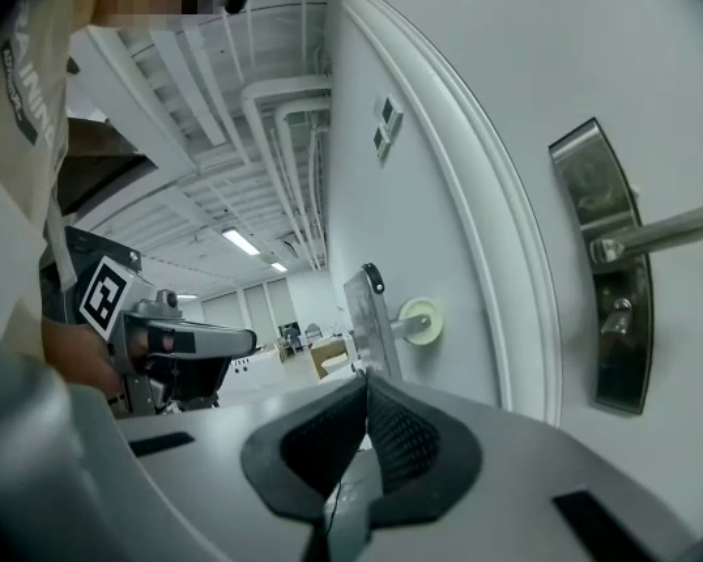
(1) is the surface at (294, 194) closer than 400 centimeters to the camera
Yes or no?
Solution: yes
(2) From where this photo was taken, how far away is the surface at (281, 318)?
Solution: I'd estimate 413.7 centimeters.
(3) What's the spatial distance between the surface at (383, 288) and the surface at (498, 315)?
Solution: 23.1 centimeters
